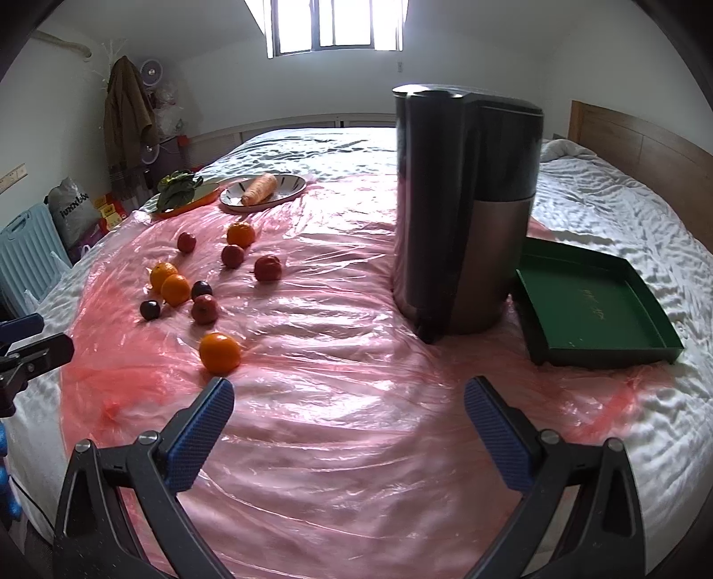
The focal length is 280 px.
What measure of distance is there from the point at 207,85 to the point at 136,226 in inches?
77.05

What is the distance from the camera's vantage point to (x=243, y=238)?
37.7cm

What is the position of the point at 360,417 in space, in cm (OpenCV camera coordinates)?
(0.8, 8.1, 17.5)

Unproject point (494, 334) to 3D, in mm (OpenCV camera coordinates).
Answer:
(152, 38, 257)

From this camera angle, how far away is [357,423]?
0.563ft

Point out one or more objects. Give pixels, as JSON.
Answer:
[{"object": "dark jug", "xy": [464, 214]}]

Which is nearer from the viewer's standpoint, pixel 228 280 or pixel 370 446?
pixel 370 446

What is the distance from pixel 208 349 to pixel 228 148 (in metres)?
2.229

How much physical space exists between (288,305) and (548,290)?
0.332m

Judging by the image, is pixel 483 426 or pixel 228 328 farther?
pixel 228 328

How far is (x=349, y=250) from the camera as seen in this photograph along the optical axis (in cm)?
35.4

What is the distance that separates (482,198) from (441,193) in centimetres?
6.5

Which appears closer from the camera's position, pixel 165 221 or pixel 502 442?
pixel 502 442

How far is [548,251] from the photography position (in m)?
0.348

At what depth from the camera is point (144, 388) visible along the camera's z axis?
182 millimetres

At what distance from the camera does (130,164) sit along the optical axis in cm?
123.4

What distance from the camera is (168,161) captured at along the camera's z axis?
1.605 metres

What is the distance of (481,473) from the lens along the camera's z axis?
13.5 cm
